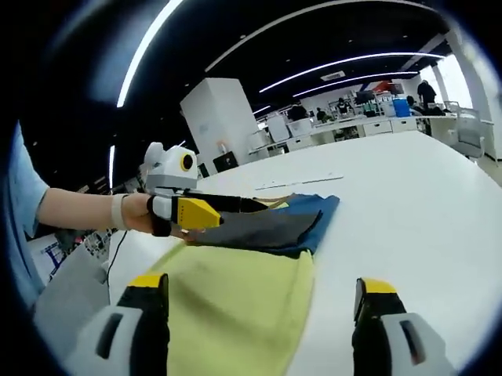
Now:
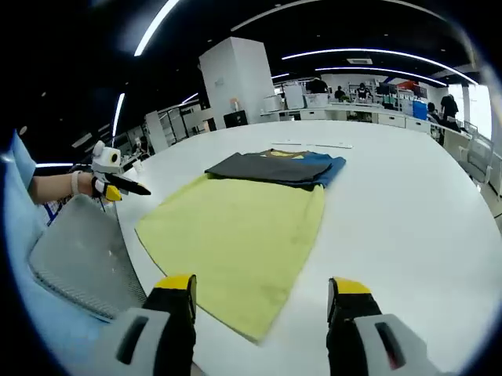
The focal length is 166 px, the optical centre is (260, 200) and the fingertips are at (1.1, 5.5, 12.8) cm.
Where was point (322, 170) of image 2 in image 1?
[309, 225]
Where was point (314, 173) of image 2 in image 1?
[300, 232]
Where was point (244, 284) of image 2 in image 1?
out of view
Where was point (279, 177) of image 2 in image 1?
[260, 242]
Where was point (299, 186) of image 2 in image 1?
[282, 253]
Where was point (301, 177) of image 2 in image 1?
[284, 240]
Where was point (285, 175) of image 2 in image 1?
[267, 237]
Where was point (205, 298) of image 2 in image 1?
out of view
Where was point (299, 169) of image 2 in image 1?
[283, 226]
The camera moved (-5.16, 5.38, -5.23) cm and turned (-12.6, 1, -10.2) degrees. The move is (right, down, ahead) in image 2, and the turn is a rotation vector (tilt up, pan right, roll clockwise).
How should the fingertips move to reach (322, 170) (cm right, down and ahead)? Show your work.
Match in image 1: (309, 225)
Lens distortion: too large to triangulate
Depth by eye ≈ 30.5 cm
Right of the camera ≈ 12.3 cm
Down from the camera ≈ -6.0 cm
From the fingertips = (right, down, depth) - fingertips = (12.3, -6.0, 30.5) - (1.1, 5.5, 12.8) = (11.2, -11.5, 17.7) cm
Is that point where the fingertips would close? no
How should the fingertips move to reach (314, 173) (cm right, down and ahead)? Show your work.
Match in image 1: (300, 232)
Lens distortion: too large to triangulate
Depth by eye ≈ 30.0 cm
Right of the camera ≈ 10.4 cm
Down from the camera ≈ -5.2 cm
From the fingertips = (right, down, depth) - fingertips = (10.4, -5.2, 30.0) - (1.1, 5.5, 12.8) = (9.3, -10.7, 17.2) cm
Is that point where the fingertips would close? no
